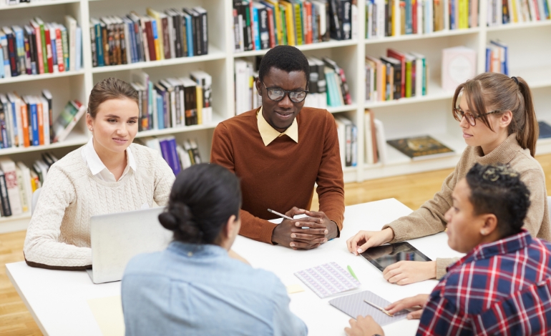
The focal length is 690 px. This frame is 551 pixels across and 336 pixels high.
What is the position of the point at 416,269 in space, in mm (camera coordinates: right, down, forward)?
(395, 283, 1929)

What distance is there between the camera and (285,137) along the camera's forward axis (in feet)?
8.15

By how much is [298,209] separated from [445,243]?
477 millimetres

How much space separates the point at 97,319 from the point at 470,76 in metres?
3.26

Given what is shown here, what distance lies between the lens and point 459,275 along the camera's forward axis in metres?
1.42

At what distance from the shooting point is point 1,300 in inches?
120

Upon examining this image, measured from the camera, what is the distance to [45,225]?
2029mm

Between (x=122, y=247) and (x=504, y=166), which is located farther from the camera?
(x=122, y=247)

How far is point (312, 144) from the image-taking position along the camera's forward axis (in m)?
2.50

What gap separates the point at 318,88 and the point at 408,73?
627mm

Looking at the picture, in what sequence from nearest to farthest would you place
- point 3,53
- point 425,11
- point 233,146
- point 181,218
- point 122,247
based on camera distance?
point 181,218 → point 122,247 → point 233,146 → point 3,53 → point 425,11

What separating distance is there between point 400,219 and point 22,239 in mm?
2251

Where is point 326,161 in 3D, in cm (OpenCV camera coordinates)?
(19, -2, 253)

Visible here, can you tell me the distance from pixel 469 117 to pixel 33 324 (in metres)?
1.94

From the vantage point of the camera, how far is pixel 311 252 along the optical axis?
2.11m

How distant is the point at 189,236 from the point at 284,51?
3.77 ft

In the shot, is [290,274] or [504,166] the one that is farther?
[290,274]

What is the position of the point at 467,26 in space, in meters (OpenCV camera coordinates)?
(1.20, -0.89, 4.31)

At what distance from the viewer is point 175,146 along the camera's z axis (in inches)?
155

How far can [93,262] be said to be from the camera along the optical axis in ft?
6.16

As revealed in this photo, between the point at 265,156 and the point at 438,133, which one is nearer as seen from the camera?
the point at 265,156

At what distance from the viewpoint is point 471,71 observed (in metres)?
4.38

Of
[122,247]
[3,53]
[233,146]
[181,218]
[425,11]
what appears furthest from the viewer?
[425,11]
